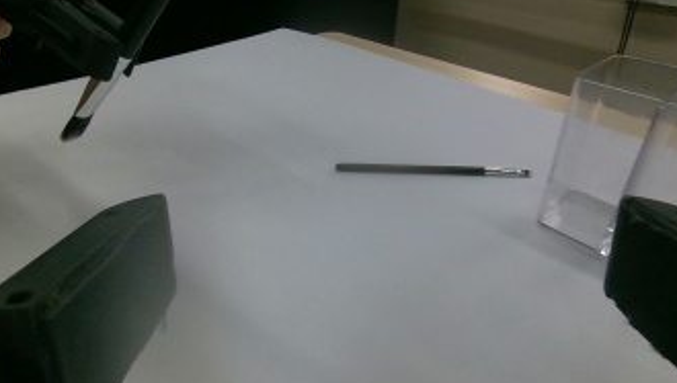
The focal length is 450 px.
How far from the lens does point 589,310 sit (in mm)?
232

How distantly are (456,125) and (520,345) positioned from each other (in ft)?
0.78

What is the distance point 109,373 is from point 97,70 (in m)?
0.20

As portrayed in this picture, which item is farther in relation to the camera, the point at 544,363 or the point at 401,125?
the point at 401,125

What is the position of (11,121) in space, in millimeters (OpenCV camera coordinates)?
(-310, -66, 425)

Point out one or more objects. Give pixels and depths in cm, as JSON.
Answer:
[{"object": "holder", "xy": [671, 154], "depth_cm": 21.2}]

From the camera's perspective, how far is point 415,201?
31.3cm

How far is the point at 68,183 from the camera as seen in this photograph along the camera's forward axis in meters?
0.34

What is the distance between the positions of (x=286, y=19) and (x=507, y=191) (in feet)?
2.96

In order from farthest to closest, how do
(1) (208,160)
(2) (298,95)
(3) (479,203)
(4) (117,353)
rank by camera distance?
(2) (298,95)
(1) (208,160)
(3) (479,203)
(4) (117,353)

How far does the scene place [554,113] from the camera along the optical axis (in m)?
0.43

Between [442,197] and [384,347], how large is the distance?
133 millimetres

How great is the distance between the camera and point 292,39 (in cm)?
63.3

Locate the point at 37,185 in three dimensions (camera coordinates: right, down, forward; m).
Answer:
(-0.223, -0.005, 0.334)

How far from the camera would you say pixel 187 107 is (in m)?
0.45

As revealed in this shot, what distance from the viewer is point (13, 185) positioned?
335mm

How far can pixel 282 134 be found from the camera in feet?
1.30

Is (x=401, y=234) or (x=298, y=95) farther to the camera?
(x=298, y=95)
